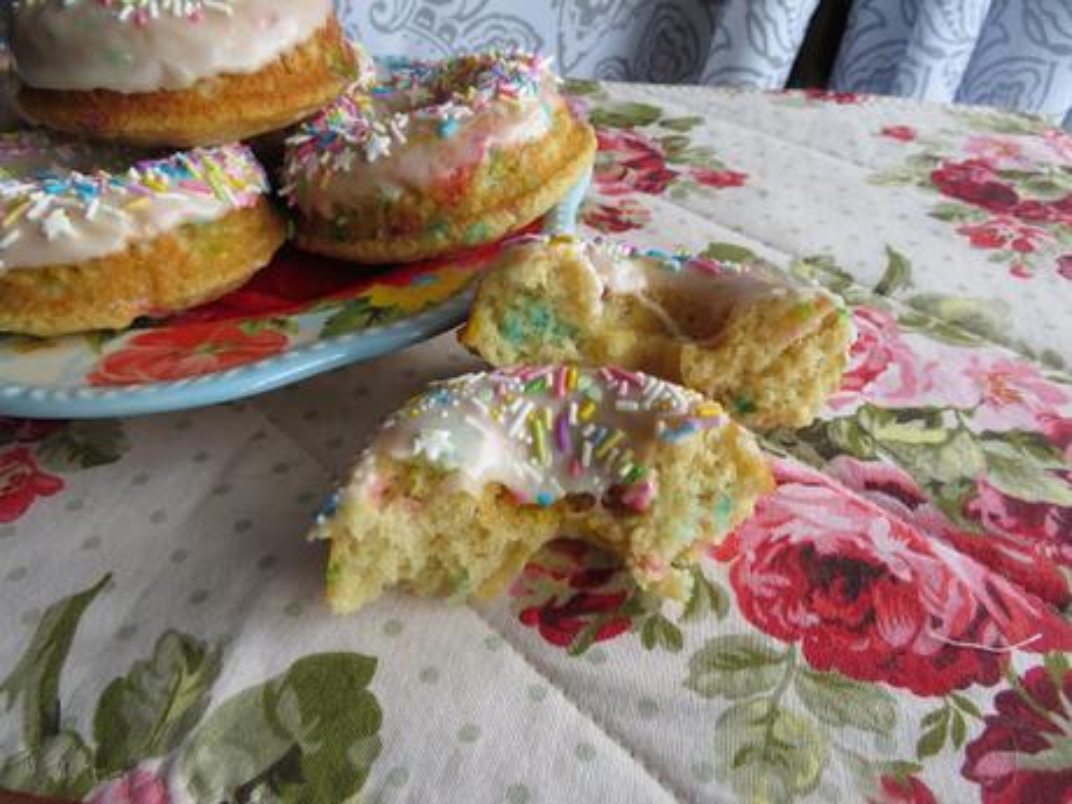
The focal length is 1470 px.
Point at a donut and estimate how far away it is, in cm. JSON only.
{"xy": [537, 483], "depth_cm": 24.7}
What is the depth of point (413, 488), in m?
0.246
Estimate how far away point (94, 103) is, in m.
0.318
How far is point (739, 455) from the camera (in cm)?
24.9
